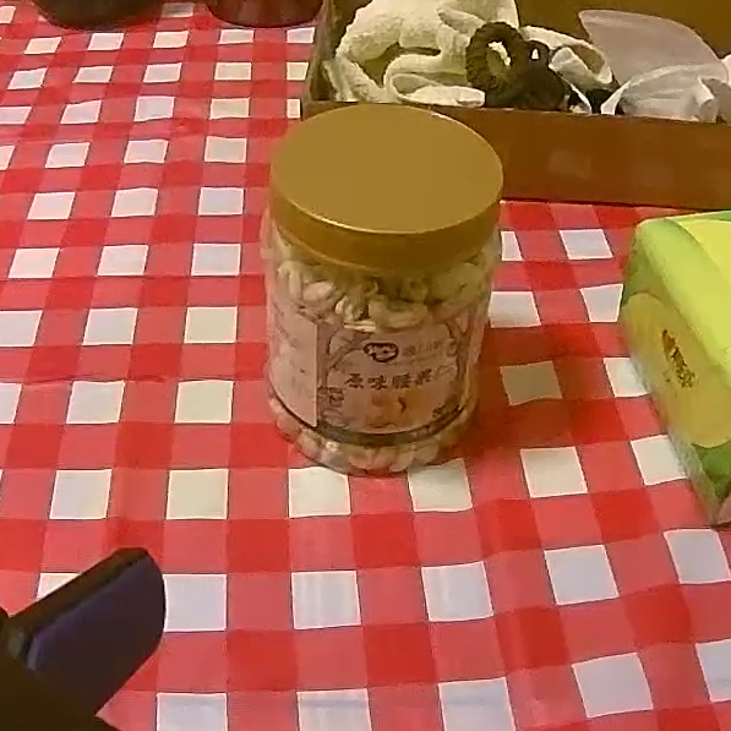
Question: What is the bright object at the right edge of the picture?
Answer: A green and yellow package

Question: 3.8 centimetres wide hole, the nut jar at (383,290) pass or not
Write 1 for yes and 0 for no.
Answer: 0

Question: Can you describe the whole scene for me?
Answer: A clear jar of what look like cashews, with a gold lid and a pink label, stands on a red and white checked tablecloth. Behind it is a brown box holding white cloth-like items and a dark coiled item, and a green and yellow package sits at the right. A dark gripper finger shows at the lower left.

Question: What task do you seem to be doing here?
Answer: You can't tell for sure from one photo, but I may be about to reach for the jar in front of me, as my gripper isn't holding anything visible.

Question: What's the overall length of the nut jar at (383,290)? No need to be exact.
Answer: ~16 centimetres.

